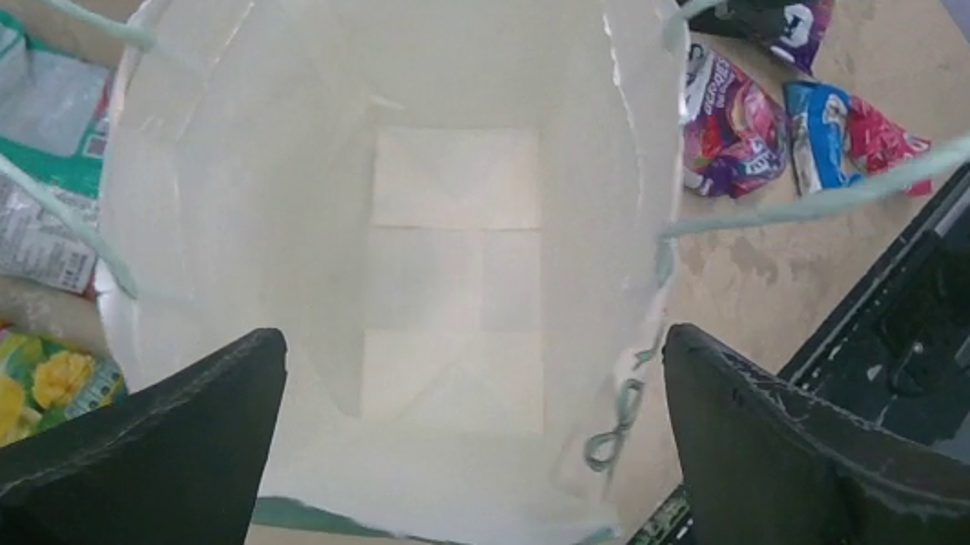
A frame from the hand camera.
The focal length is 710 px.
Prompt: How far forward of the tool tip is the teal packet at 35,102, along the tool axis? (Unit: meters) Leave out the unit.
Response: 0.213

Prompt: What left-right shift would put the TCP in line with the purple packet at 735,130? (Unit: meters) Leave out the unit. Positive means right.
Response: +0.170

Prompt: Tell me the sideways distance I'd have to cover to line up with the teal packet at 35,102. (Unit: meters) Leave out the unit. Use signs: + is right.
Response: -0.239

Prompt: Still short of the purple packet at 735,130 after the jaws advance 0.7 meters straight ahead?
Response: No

